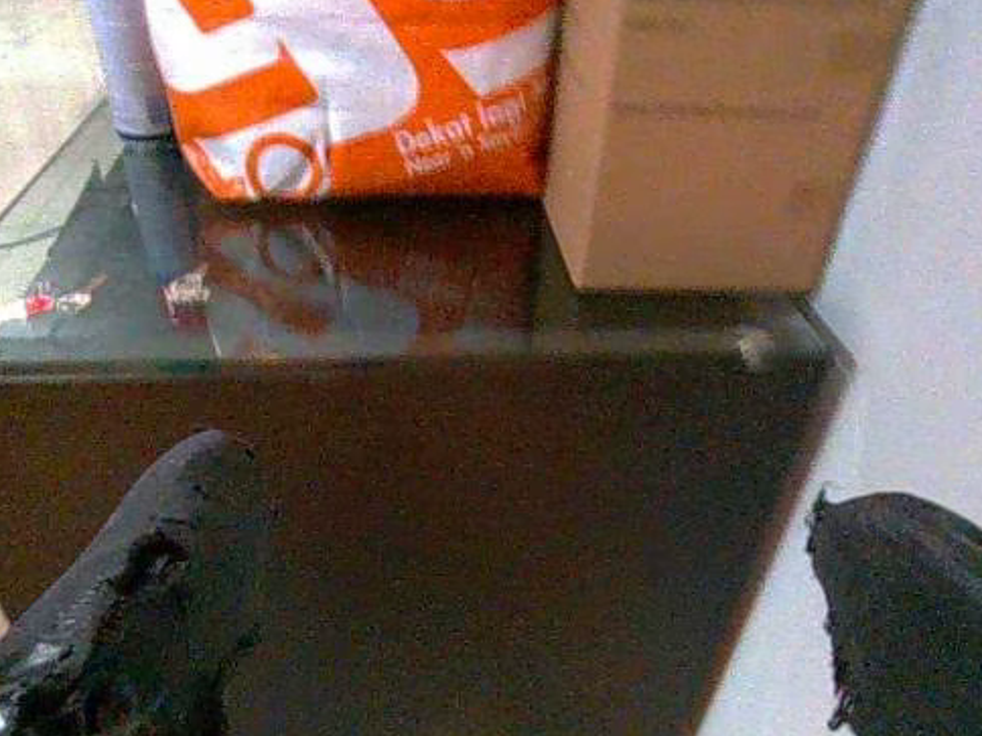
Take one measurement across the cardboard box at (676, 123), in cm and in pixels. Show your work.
True size ≈ 19.9 cm
Endpoints: (554, 121), (872, 127)
Size in pixels = sqrt((872 - 554)^2 + (127 - 121)^2) = 318 px
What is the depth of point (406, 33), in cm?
53.9
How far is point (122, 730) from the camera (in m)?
0.065
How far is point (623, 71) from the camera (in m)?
0.445
